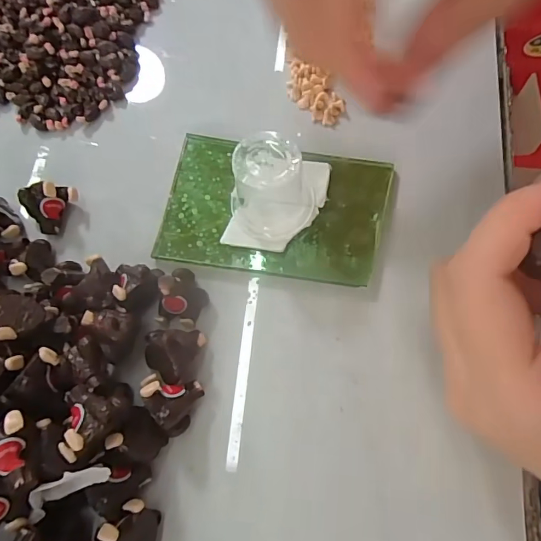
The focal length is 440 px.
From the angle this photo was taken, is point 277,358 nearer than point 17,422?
No

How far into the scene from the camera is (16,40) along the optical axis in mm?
245

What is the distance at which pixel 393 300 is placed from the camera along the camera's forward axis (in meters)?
0.191

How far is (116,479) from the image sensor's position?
165 mm

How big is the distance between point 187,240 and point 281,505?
0.395 feet

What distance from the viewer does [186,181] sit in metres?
0.216

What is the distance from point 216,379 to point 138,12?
213 millimetres

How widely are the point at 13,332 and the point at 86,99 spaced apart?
13.5 cm

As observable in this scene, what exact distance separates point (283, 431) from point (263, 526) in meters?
0.037

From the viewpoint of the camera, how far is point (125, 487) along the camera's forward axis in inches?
6.49

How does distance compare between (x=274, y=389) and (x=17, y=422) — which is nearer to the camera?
(x=17, y=422)

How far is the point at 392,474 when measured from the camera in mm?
171

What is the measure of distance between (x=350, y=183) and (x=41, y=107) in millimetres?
170

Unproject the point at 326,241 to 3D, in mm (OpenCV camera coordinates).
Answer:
(26, -13, 199)

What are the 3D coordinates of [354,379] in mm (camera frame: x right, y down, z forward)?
(35, 46, 184)

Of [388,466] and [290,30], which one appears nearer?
[290,30]

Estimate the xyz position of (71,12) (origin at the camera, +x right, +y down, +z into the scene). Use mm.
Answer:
(-111, -144, 242)

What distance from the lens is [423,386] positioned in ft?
0.581

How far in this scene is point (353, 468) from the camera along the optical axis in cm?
17.4

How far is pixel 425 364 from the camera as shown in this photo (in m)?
0.180

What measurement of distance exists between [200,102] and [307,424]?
0.171 m

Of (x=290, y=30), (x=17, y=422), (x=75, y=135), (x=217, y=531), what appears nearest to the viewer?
(x=290, y=30)

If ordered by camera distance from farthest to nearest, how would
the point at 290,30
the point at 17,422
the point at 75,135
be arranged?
the point at 75,135
the point at 17,422
the point at 290,30
